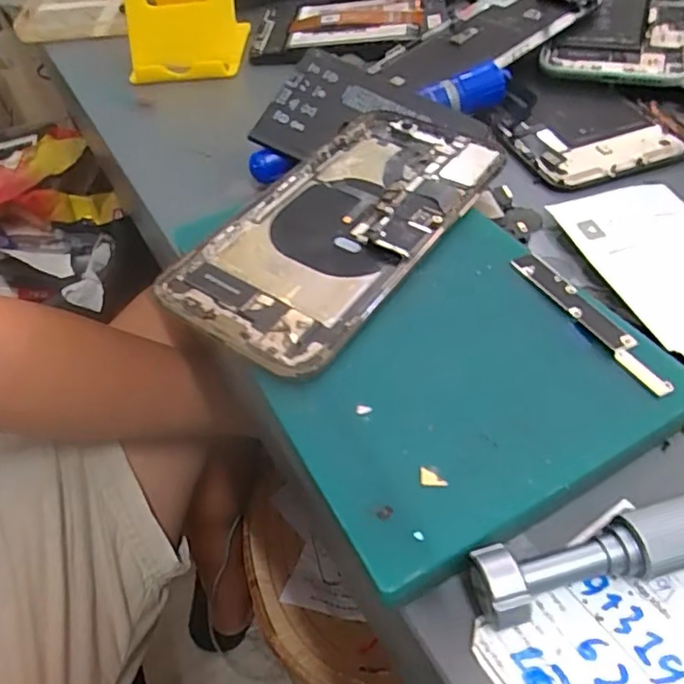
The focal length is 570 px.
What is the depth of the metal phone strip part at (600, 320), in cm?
17.8
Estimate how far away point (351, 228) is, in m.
0.209
